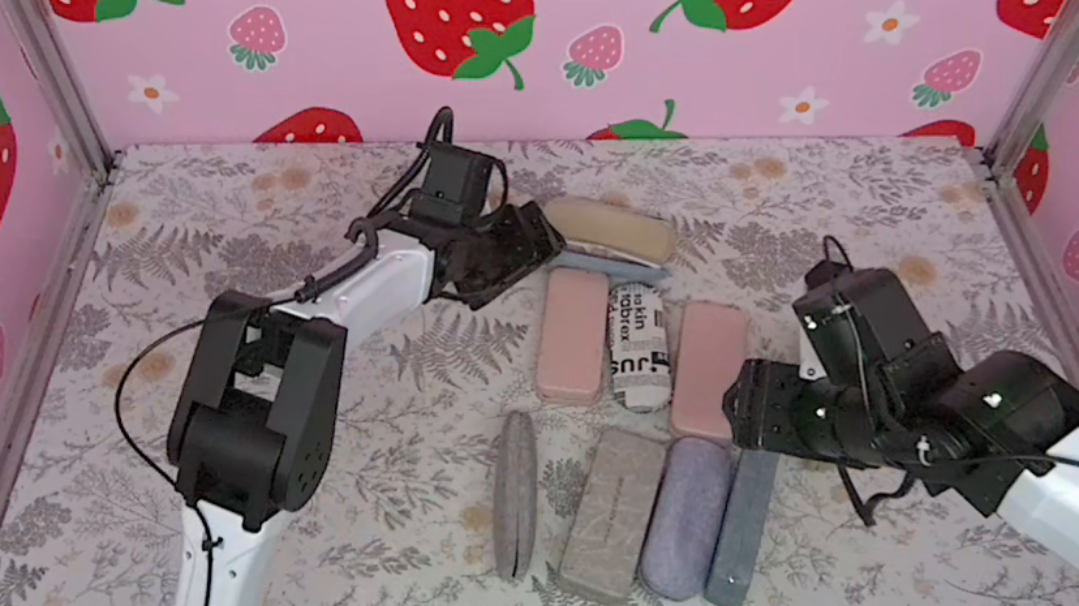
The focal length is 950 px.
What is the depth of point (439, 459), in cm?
96.7
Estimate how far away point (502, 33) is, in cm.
113.5
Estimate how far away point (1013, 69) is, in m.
1.17
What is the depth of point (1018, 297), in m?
1.11
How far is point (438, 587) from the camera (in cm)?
88.8
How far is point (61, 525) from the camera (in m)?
0.93
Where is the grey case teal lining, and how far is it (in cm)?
(604, 536), 87.8 cm
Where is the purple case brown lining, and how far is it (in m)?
(692, 499), 0.903 m
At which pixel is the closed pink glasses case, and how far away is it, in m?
(574, 318), 1.062 m
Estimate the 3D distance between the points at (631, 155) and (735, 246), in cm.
18.8
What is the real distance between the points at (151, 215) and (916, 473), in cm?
93.9
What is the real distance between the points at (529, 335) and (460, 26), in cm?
37.2
